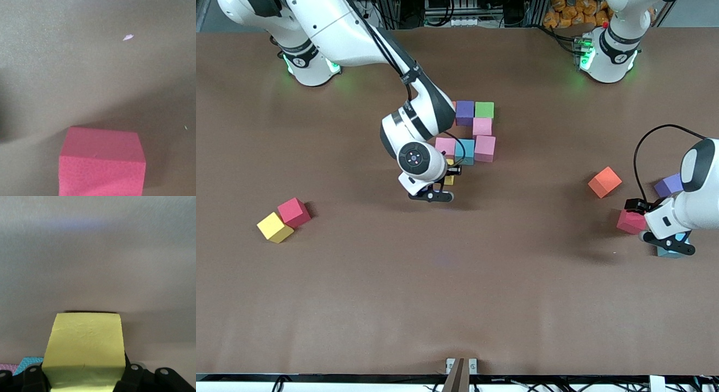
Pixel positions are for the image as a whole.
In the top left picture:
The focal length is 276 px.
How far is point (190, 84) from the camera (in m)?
0.230
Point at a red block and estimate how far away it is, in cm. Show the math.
Position in the image: (100, 189)
Edge pixels: (58, 176), (143, 182)
Size in the image = sqrt((143 - 58)^2 + (182 - 176)^2) = 85 px
Physical size: about 5.9 cm
Depth = focal length * physical size / size in the image = 276 * 5.9 / 85 = 19.2 cm
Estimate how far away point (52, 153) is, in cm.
24.7
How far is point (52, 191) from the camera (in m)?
0.262
